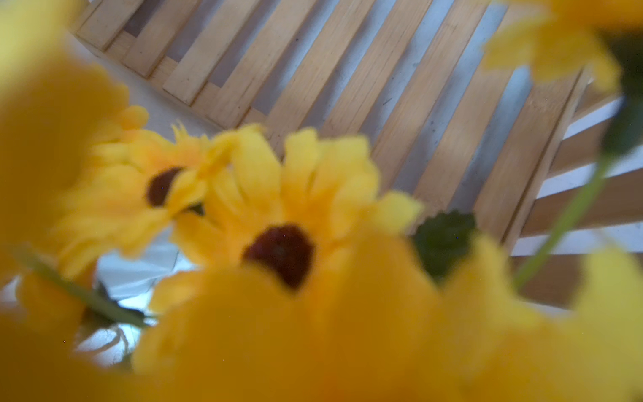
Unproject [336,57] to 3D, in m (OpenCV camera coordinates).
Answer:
(0.009, -0.082, 0.178)

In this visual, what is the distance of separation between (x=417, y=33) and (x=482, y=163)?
0.286 feet

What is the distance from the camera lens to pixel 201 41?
0.175m

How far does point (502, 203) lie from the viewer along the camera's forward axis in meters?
0.165

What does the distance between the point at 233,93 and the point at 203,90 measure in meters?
0.018

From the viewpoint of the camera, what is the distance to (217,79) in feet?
0.565

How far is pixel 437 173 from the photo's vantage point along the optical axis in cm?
16.6

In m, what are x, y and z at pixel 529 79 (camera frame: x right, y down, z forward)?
(0.128, -0.070, 0.183)

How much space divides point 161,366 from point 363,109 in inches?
6.07

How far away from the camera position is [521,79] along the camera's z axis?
0.182 m

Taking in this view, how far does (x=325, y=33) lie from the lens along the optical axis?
0.181 m

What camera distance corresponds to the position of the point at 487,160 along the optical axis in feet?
0.560

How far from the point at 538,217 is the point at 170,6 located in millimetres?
245

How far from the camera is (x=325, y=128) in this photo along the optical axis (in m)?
0.167

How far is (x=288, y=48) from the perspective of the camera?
18.0 centimetres

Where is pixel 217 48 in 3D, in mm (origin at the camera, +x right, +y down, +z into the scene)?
(-64, -87, 174)

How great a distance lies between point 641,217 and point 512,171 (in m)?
0.064
